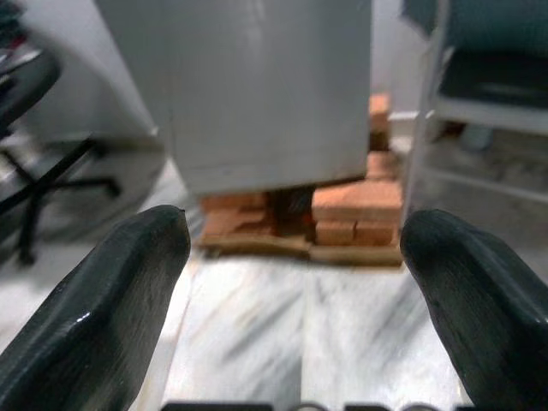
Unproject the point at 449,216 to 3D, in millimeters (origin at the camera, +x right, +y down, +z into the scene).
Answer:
(45, 3, 89)

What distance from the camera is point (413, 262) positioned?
9.7cm

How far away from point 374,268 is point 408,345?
7.88 inches

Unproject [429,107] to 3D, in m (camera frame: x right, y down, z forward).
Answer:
(0.332, -0.213, 0.741)

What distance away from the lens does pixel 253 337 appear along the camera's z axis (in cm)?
81.2

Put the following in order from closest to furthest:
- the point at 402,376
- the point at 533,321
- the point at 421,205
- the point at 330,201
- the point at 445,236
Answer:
the point at 533,321, the point at 445,236, the point at 402,376, the point at 330,201, the point at 421,205

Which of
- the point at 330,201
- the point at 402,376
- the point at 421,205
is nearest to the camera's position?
the point at 402,376

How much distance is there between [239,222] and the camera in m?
0.978

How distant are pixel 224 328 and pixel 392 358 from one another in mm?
388

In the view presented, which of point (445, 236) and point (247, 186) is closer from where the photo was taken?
point (445, 236)

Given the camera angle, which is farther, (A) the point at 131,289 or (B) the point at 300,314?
(B) the point at 300,314

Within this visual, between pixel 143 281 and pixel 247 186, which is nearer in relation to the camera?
pixel 143 281

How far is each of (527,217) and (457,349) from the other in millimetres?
1022

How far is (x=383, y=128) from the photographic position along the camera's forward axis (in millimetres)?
971

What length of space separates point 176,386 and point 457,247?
0.834m

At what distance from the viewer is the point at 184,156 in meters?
0.857

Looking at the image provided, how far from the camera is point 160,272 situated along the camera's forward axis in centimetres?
8.1

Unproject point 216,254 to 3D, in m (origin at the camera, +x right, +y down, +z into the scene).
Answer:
(-0.170, 0.139, 0.990)

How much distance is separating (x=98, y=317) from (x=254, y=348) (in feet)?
2.622

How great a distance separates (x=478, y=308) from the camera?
69 mm

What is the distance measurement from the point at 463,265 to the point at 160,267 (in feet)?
0.220

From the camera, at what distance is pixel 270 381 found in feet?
2.435

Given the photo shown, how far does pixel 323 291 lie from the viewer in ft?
2.819
